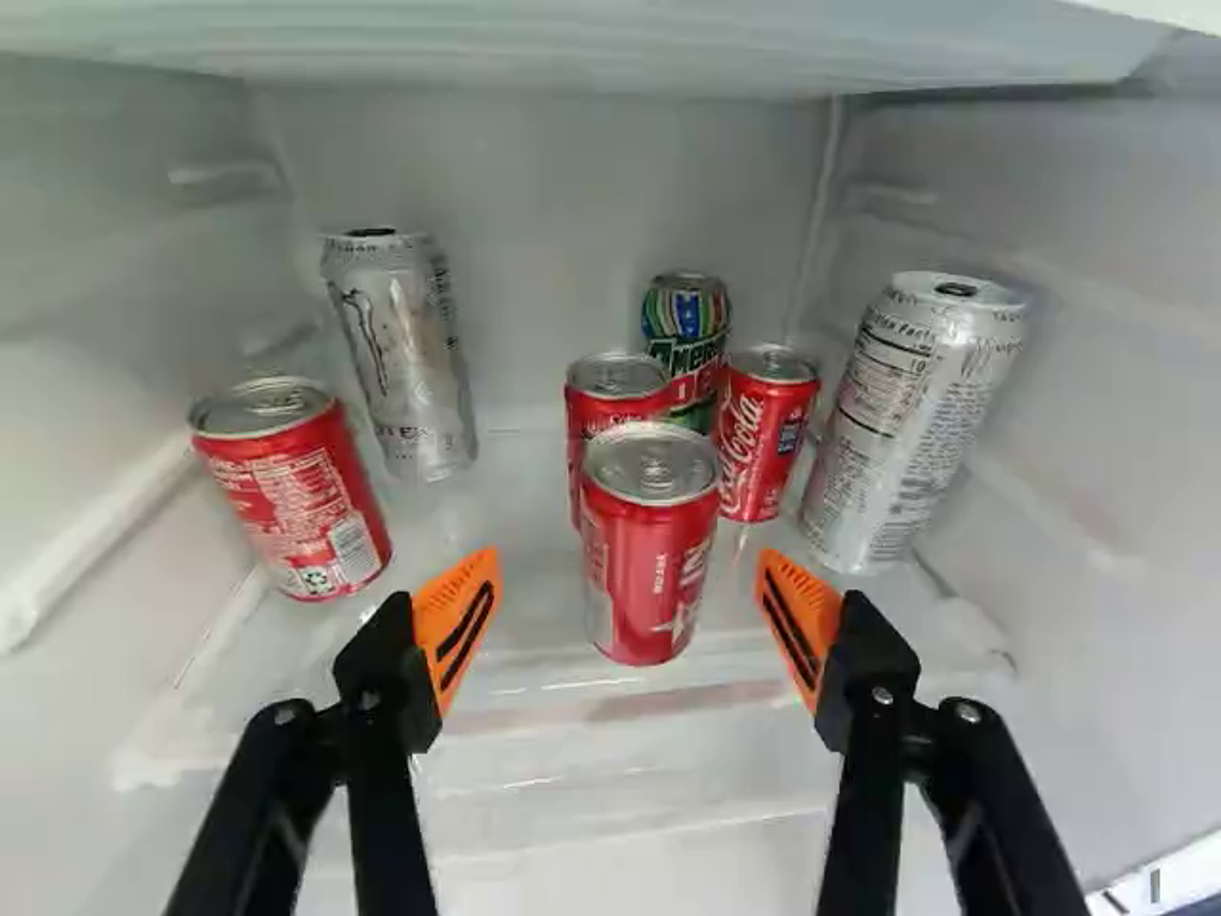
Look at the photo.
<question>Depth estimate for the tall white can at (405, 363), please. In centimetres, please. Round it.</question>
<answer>Around 27 centimetres.</answer>
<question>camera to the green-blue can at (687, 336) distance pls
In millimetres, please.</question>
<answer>Around 323 millimetres.</answer>
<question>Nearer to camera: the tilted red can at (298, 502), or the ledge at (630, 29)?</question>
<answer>The ledge.</answer>
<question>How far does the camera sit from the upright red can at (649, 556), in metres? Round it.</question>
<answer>Around 0.17 metres.</answer>
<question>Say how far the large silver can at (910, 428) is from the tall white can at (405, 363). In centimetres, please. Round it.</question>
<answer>Around 27 centimetres.</answer>
